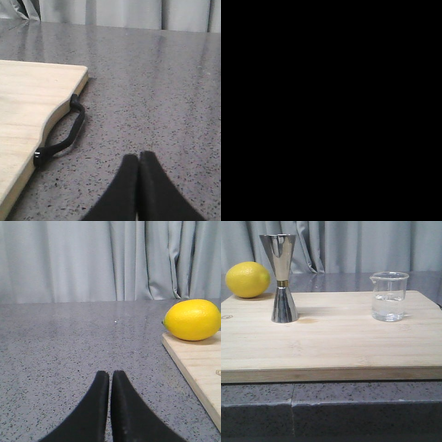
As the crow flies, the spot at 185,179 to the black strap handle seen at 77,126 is 0.109 m.
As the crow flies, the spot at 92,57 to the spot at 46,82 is 0.156 m.
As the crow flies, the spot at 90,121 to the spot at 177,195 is 0.231 m.
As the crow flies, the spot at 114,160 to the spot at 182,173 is 0.058 m.
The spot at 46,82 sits 0.353 m from the camera.
